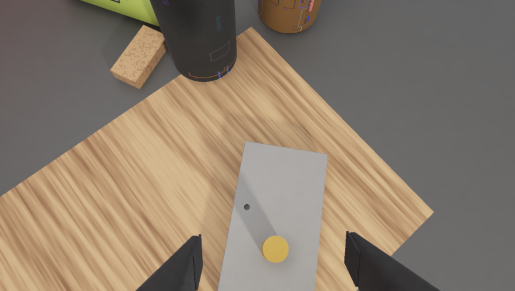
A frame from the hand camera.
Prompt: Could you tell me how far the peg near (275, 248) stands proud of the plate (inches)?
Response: 1.3

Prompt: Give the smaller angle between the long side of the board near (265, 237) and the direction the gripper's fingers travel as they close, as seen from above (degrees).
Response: 80

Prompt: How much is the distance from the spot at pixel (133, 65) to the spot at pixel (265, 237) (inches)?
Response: 8.1

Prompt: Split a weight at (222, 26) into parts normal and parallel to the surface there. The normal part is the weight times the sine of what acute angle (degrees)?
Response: 0

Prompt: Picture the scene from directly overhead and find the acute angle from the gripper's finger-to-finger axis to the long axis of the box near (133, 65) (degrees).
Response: 63

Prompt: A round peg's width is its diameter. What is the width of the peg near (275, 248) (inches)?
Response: 0.7

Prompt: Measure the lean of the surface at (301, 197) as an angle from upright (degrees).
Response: 90

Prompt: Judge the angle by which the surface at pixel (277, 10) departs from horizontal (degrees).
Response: 90

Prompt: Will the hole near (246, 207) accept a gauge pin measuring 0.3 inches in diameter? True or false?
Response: False

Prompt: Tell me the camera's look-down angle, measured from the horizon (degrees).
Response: 72

